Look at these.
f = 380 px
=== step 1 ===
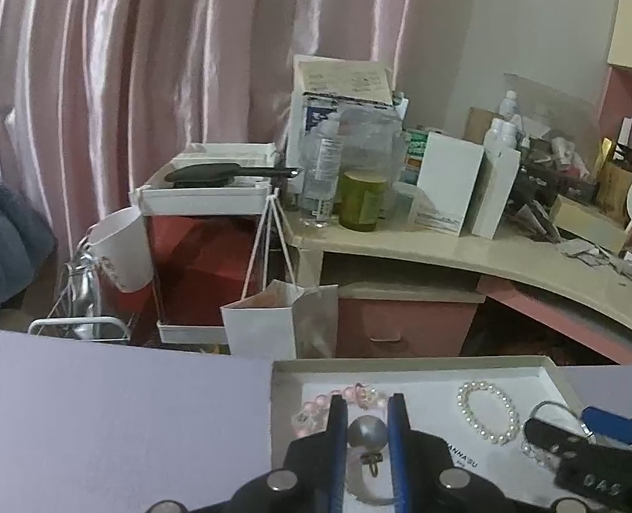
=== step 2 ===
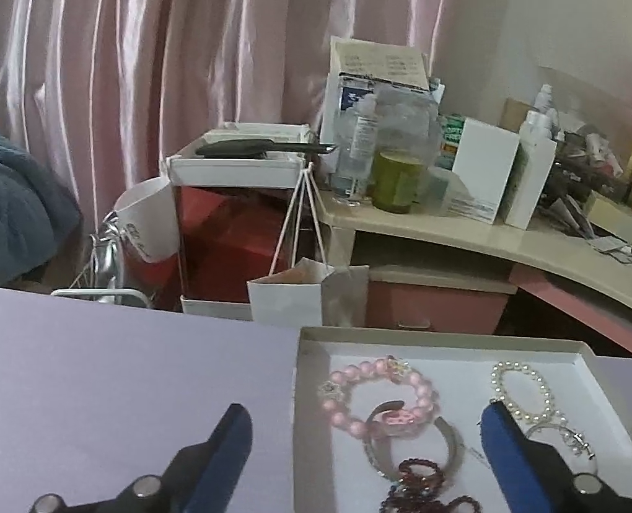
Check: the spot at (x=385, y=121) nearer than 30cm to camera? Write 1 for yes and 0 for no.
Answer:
0
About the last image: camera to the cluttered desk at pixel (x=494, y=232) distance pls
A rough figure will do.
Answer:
66cm from the camera.
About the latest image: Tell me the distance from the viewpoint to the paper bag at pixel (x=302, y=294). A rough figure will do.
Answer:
Approximately 56cm.
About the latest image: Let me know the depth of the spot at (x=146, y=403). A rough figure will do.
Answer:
I'd say 26cm.
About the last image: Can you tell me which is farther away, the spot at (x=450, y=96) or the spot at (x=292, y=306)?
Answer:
The farther one is the spot at (x=450, y=96).
